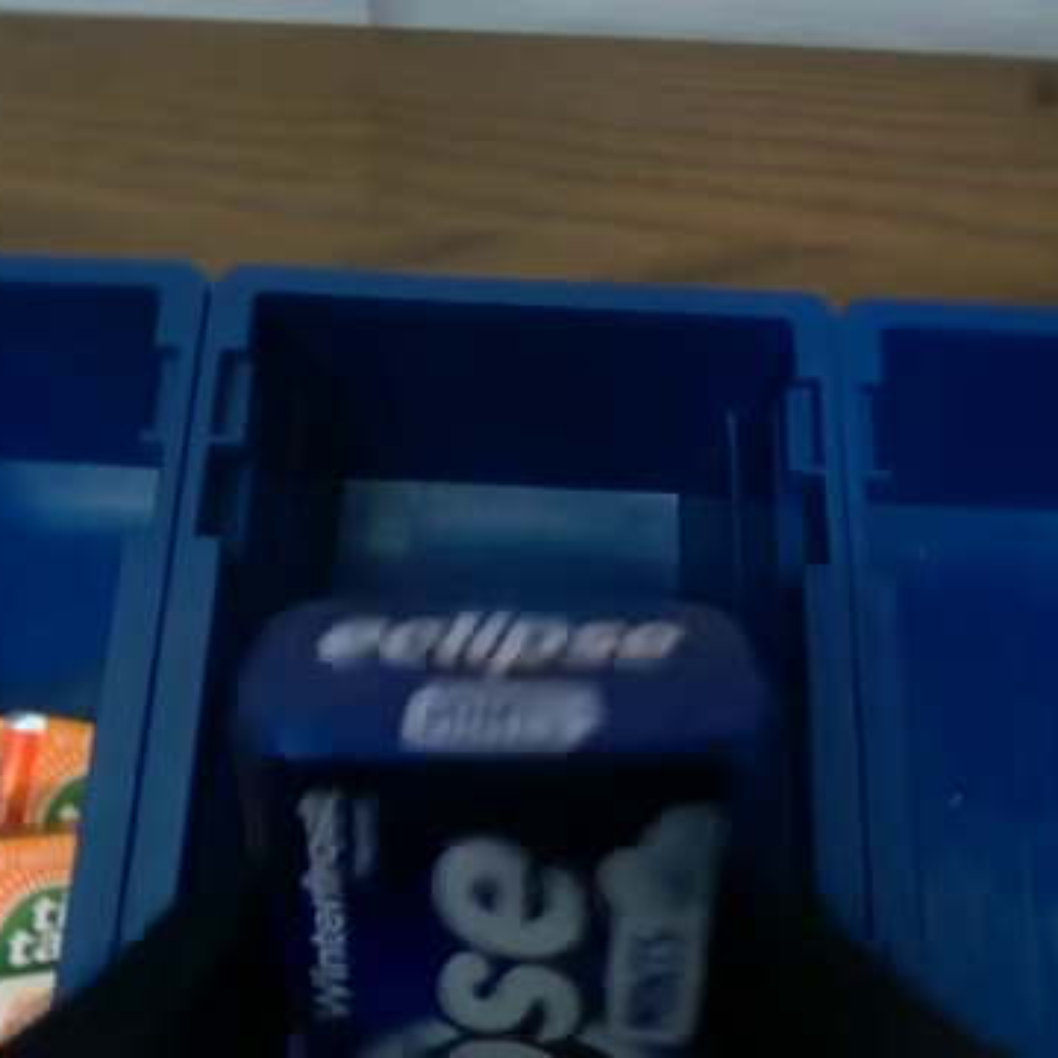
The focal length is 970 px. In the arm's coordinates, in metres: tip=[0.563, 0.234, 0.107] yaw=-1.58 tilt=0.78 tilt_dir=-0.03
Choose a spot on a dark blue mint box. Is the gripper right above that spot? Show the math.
Dark blue mint box: pixel (492, 794)
Where the gripper would land: (518, 832)
Error right in the picture ≈ -0.002 m
Error up in the picture ≈ 0.002 m
Picture right, in the arm's axes = (cos(yaw), sin(yaw)) = (cos(-1.58), sin(-1.58)) = (-0.009, -1.000)
Picture up, in the arm's axes = (-sin(yaw), cos(yaw)) = (1.000, -0.009)
Move = error right · picture right + error up · picture up = -0.002 · (-0.009, -1.000) + 0.002 · (1.000, -0.009) = (0.002, 0.002) m
Goal = tip + move = (0.563, 0.234) + (0.002, 0.002) = (0.565, 0.236) m
Length of the move = √(0.002² + 0.002²) = 0.003 m
Lined up (within 0.02 m)? 0.003 < 0.02, so yes
